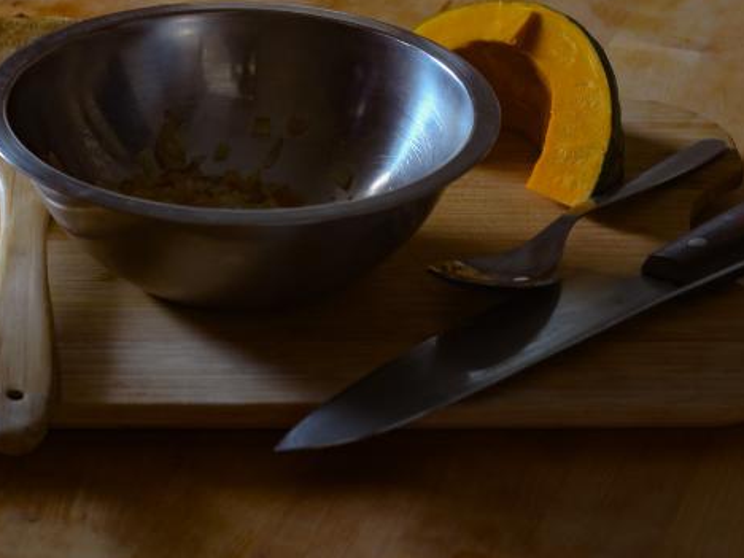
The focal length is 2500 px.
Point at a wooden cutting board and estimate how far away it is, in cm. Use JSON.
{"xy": [328, 334], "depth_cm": 102.8}
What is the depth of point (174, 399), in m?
0.983
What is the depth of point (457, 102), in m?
1.066
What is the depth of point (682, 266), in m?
1.052
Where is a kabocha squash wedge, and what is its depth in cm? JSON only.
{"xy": [544, 89], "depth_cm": 118.0}
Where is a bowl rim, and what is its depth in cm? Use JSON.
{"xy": [231, 217], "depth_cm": 96.4}
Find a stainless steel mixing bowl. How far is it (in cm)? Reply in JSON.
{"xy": [242, 118], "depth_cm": 113.0}
